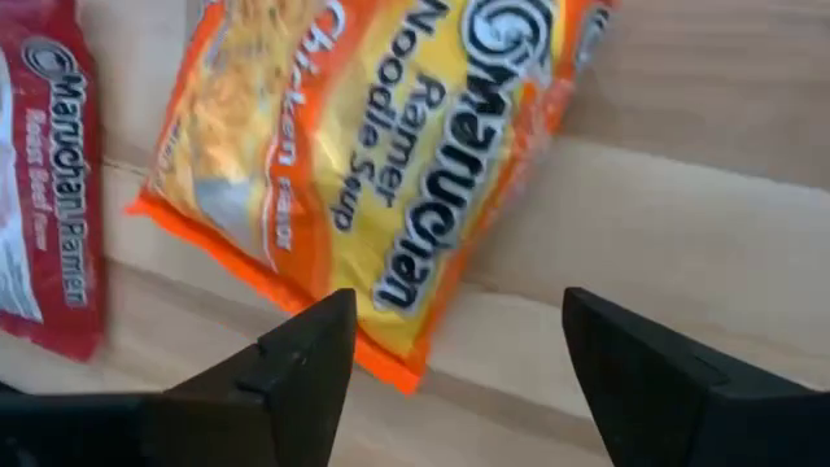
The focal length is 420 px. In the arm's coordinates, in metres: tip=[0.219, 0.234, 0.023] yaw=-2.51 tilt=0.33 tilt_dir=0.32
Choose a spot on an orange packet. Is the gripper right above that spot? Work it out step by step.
Orange packet: pixel (376, 143)
Going straight down, the gripper lands at: (486, 264)
Gap right in the picture ≈ -0.025 m
Gap up in the picture ≈ 0.041 m
Picture right, in the arm's axes = (cos(yaw), sin(yaw)) = (cos(-2.51), sin(-2.51)) = (-0.807, -0.590)
Picture up, in the arm's axes = (-sin(yaw), cos(yaw)) = (0.590, -0.807)
Move = gap right × picture right + gap up × picture up = -0.025 × (-0.807, -0.590) + 0.041 × (0.590, -0.807) = (0.044, -0.018) m
New position = tip + move = (0.219, 0.234) + (0.044, -0.018) = (0.263, 0.216) m
Length of the move = √(0.044² + (-0.018)²) = 0.048 m
Lined up (within 0.02 m)? 0.048 ≥ 0.02, so no
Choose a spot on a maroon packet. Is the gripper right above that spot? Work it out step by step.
Maroon packet: pixel (47, 247)
Going straight down, the gripper lands at: (486, 264)
Gap right in the picture ≈ -0.178 m
Gap up in the picture ≈ -0.003 m
Picture right, in the arm's axes = (cos(yaw), sin(yaw)) = (cos(-2.51), sin(-2.51)) = (-0.807, -0.590)
Picture up, in the arm's axes = (-sin(yaw), cos(yaw)) = (0.590, -0.807)
Move = gap right × picture right + gap up × picture up = -0.178 × (-0.807, -0.590) + (-0.003) × (0.590, -0.807) = (0.142, 0.107) m
New position = tip + move = (0.219, 0.234) + (0.142, 0.107) = (0.361, 0.341) m
Length of the move = √(0.142² + 0.107²) = 0.178 m
Lined up (within 0.02 m)? 0.178 ≥ 0.02, so no
